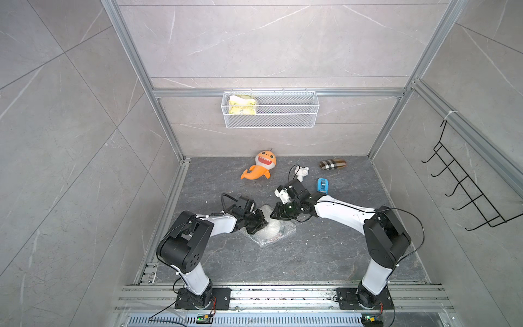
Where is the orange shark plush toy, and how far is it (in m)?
(265, 160), 1.095 m
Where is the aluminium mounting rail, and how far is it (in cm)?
(146, 299), 76.5 cm
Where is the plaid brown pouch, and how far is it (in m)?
(330, 164), 1.144 m
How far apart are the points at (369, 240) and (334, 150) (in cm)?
82.1
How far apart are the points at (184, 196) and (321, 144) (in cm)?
83.6
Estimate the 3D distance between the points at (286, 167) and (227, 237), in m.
0.522
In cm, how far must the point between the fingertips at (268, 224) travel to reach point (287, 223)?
8.6
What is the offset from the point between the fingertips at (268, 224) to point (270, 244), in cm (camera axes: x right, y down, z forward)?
0.6, 6.9, -6.0
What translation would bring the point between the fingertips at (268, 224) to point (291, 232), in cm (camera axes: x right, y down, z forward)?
10.1, 2.7, -2.6
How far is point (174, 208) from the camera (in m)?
1.028
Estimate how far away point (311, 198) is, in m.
0.669
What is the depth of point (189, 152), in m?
1.248
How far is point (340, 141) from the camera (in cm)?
117.7
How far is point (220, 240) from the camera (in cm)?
89.9
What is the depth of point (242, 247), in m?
0.880
